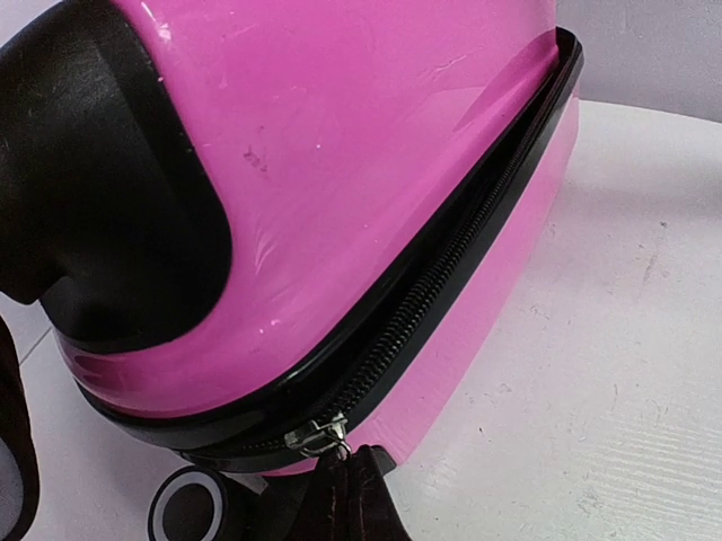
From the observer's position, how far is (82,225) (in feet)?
0.200

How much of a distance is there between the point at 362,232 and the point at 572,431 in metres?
0.158

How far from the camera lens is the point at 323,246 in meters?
0.085

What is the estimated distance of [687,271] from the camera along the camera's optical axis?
0.193 meters

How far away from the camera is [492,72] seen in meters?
0.129

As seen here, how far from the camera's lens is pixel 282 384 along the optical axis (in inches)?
3.32

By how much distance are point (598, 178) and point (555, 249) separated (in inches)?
4.02

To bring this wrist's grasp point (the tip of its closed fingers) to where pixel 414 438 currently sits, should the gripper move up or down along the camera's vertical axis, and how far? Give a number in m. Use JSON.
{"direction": "down", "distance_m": 0.031}

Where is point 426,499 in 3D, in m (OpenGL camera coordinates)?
(0.037, -0.115, -0.163)

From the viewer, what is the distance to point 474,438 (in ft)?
0.585

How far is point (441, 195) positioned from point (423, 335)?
43 mm

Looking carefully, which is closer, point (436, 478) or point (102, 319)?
point (102, 319)

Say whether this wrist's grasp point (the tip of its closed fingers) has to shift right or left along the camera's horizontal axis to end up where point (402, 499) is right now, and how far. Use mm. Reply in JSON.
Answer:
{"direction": "right", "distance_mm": 26}

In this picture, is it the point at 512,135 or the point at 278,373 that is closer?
the point at 278,373

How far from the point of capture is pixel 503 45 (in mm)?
132

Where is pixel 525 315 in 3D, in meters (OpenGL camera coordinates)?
(0.107, -0.031, -0.221)

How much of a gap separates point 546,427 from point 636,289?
0.371 feet

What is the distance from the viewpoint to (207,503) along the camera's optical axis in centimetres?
14.5

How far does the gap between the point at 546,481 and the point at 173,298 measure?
18.0 centimetres

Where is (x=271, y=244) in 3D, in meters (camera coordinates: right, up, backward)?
(-0.016, 0.004, -0.076)

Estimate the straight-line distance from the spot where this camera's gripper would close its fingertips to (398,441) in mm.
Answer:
66

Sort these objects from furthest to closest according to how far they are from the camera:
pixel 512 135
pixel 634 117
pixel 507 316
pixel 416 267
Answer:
pixel 634 117
pixel 507 316
pixel 512 135
pixel 416 267

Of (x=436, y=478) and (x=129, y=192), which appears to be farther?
(x=436, y=478)

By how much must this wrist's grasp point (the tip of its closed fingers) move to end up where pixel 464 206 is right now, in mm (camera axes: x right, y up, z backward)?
(38, 72, -31)

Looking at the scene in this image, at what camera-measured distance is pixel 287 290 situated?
8.1cm

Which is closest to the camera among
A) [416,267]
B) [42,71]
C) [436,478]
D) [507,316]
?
[42,71]

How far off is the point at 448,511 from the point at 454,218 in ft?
0.454
